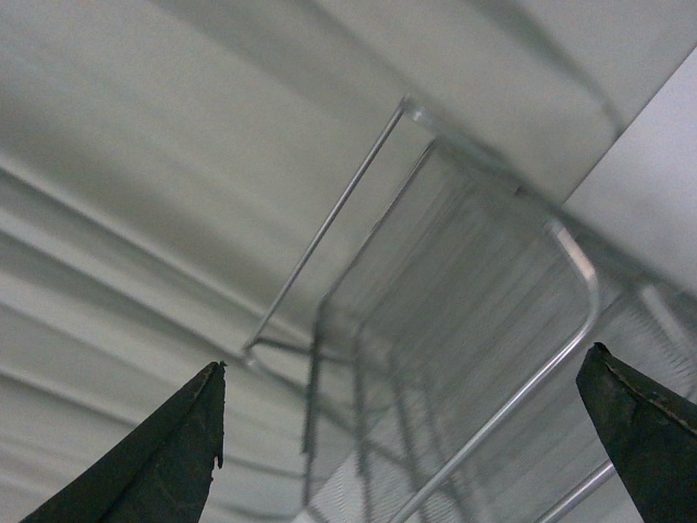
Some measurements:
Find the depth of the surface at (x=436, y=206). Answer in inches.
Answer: About 20.1 inches.
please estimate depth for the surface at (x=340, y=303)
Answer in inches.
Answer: The camera is 22.0 inches from the surface at (x=340, y=303).
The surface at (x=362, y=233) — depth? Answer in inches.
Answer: Its depth is about 20.4 inches.
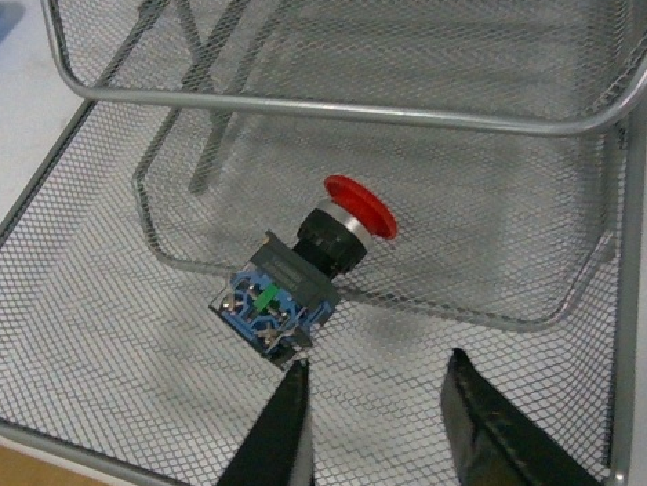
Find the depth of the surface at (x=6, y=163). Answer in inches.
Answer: About 18.9 inches.
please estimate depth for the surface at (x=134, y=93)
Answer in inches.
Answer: The camera is 9.5 inches from the surface at (x=134, y=93).
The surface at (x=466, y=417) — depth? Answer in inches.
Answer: Its depth is about 3.3 inches.
